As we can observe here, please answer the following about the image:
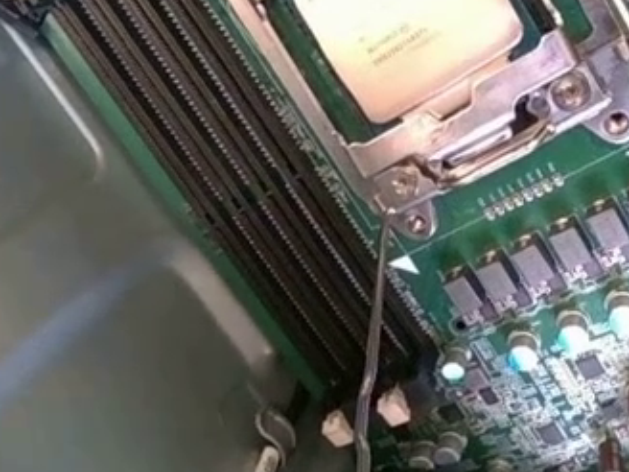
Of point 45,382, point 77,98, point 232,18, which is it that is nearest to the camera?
point 45,382

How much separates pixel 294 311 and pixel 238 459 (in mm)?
46

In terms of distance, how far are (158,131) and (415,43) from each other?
0.252 feet

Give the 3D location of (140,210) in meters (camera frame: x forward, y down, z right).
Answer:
(0.223, -0.007, -0.050)

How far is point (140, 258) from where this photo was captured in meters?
0.22

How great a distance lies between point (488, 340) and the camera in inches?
8.32

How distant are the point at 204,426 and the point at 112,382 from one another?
0.03 meters

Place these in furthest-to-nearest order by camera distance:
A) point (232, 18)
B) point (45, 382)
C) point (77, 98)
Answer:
point (77, 98) → point (232, 18) → point (45, 382)

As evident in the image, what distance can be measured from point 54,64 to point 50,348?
83 millimetres

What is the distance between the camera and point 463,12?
0.553 ft

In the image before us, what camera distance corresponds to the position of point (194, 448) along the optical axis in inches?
7.94

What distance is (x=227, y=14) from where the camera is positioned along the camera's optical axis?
19.6cm

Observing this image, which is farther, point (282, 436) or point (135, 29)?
point (282, 436)

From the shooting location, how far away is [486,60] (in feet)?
0.56

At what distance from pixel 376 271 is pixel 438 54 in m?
0.06

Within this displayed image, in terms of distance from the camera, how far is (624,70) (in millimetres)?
169

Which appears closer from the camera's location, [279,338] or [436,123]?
[436,123]

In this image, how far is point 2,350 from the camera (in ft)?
0.55

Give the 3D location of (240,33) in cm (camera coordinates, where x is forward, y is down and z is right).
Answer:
(19.7, -5.1, -1.8)

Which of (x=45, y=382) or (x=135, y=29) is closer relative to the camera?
(x=45, y=382)

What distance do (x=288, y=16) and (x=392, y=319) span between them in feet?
0.28

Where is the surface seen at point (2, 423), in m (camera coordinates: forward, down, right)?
(0.161, 0.039, -0.065)

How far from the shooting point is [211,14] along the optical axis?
0.20 meters
